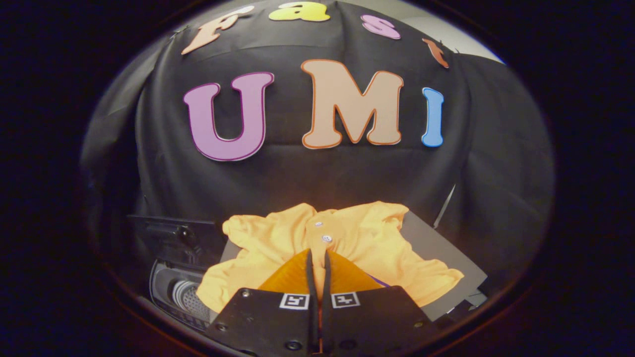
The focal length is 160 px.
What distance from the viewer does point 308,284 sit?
8.3cm

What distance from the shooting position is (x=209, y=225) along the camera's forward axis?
29.2 cm

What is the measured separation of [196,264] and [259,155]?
46.3 centimetres

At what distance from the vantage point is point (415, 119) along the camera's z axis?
481 millimetres

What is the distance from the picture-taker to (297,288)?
77mm

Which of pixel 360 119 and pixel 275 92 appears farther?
pixel 360 119

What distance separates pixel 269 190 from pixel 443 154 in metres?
0.78

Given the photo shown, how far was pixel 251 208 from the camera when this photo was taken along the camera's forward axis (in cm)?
56.7

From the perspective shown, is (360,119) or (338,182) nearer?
(360,119)

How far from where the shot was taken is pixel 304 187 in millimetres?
556

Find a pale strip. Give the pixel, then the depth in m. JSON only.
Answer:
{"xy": [444, 206], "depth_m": 0.781}

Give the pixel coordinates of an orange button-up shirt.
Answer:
(366, 238)

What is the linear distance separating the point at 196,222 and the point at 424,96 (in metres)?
0.85

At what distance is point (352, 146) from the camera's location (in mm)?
502

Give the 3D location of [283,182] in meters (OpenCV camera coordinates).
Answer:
(-0.127, -0.009, 0.539)

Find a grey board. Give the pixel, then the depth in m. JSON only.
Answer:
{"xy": [439, 248], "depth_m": 0.221}

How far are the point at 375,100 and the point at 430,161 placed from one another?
0.40 meters

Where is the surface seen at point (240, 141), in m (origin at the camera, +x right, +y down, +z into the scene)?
(-0.250, -0.157, 0.446)

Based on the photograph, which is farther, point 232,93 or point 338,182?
point 338,182

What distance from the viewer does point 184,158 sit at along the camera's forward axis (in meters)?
0.43
